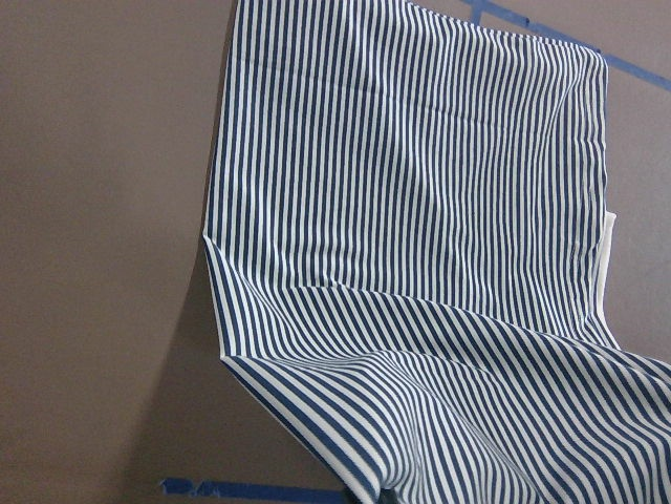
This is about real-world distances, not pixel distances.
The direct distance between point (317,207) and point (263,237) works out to 0.045 m.
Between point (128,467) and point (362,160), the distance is 0.261 m.
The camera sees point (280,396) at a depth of 0.226 m.
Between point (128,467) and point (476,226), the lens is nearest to point (128,467).
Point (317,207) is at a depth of 0.347 m.
